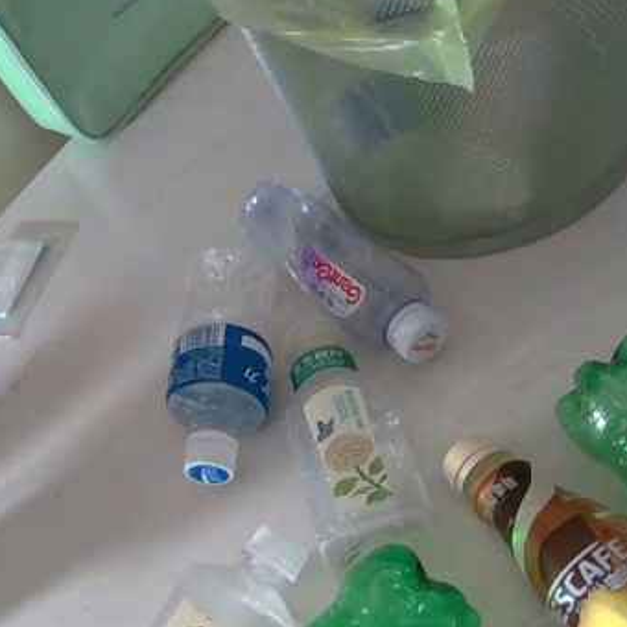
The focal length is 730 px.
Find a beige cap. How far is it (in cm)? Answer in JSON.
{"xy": [461, 458], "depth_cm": 36.5}
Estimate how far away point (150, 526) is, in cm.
45.7
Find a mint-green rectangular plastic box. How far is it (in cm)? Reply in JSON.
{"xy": [85, 13], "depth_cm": 65.9}
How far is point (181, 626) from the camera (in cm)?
34.7
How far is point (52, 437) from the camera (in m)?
0.535
